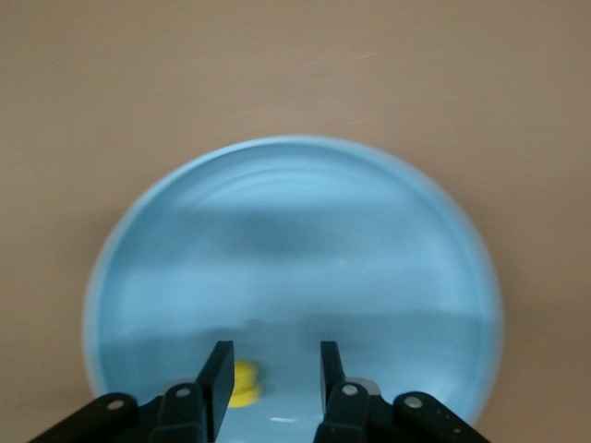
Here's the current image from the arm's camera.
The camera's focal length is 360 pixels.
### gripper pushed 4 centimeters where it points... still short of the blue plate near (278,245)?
No

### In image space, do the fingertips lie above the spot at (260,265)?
No

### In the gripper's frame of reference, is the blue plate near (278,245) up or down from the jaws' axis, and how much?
Up by 5.0 centimeters

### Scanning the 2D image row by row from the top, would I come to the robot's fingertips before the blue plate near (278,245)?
No

